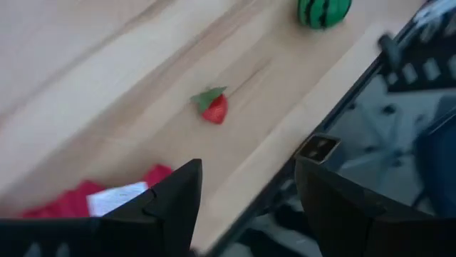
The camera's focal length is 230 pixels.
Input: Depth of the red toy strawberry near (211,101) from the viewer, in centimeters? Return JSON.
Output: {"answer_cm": 22.5}
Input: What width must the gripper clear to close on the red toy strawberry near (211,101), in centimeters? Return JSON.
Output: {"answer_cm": 3.0}
